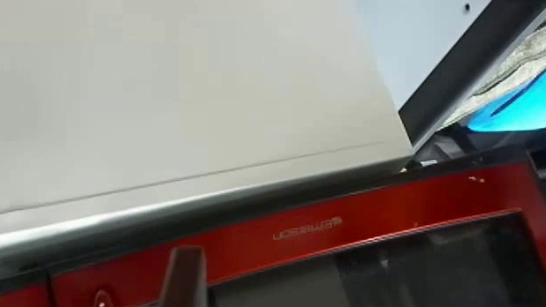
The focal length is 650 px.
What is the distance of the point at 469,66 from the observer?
96.4 cm

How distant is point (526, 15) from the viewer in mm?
836

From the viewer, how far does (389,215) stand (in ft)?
1.68

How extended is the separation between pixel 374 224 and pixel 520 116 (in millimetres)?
781

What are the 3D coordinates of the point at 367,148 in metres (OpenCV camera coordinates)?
(0.075, -0.003, 0.521)

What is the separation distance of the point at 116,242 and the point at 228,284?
0.09 m

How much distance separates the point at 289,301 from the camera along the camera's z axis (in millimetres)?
487

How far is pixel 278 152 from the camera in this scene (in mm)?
509

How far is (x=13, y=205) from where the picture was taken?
45.5 centimetres

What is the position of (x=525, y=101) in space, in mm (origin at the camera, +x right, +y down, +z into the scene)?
(446, -90, 1158)

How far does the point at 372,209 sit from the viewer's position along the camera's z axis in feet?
1.69

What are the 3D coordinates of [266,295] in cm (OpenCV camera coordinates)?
(-0.5, 10.8, 48.4)

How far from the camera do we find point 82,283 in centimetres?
45.4

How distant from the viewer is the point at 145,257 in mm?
464
